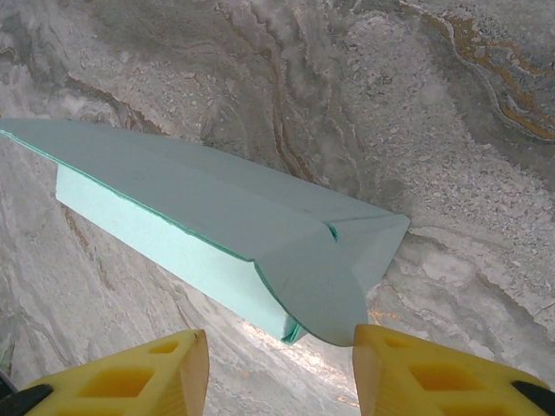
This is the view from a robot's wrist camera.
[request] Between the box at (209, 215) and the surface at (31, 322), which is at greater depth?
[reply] The surface at (31, 322).
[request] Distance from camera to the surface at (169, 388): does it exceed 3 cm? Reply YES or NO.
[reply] YES.
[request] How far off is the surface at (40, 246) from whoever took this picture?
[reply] 38.1 cm.
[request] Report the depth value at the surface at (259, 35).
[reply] 25.2 cm.
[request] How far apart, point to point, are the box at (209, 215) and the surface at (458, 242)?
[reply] 14.1 cm.
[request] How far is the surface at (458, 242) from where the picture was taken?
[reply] 18.7 cm.
